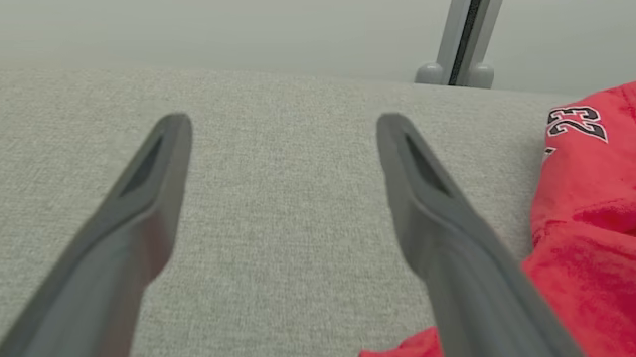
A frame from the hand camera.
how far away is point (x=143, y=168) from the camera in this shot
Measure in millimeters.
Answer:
87 millimeters
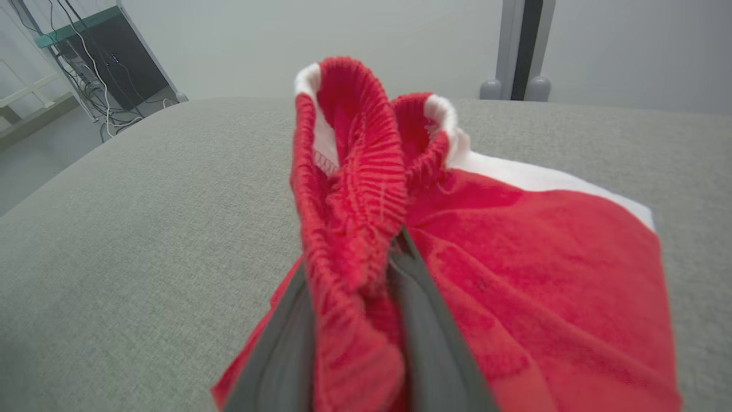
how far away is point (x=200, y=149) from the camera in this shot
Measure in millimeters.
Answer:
310 millimeters
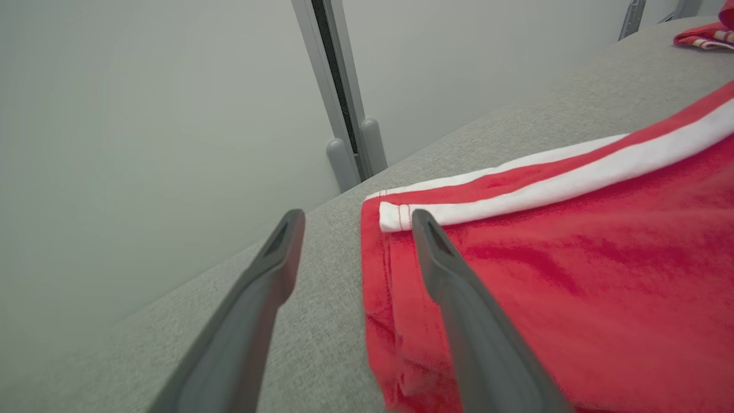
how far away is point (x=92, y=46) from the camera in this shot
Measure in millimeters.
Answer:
322 millimeters
